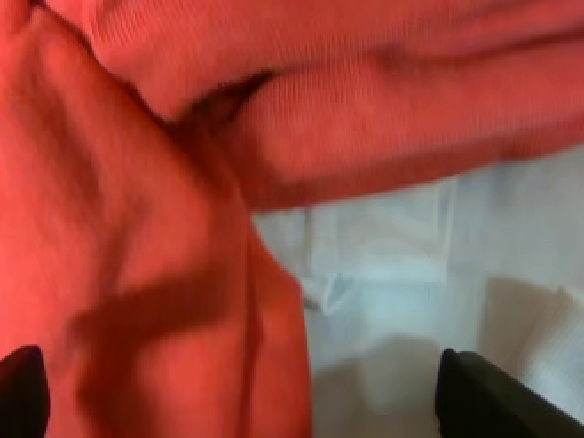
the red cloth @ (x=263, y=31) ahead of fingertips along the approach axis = 1.5 centimetres
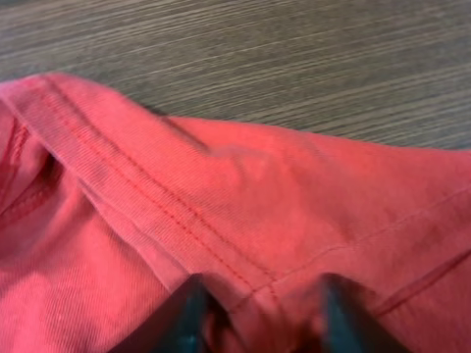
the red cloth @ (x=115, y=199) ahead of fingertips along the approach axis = 2.0 centimetres
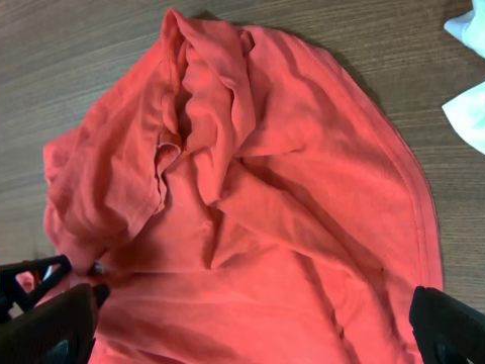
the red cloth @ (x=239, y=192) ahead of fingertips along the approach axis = 18.8 centimetres
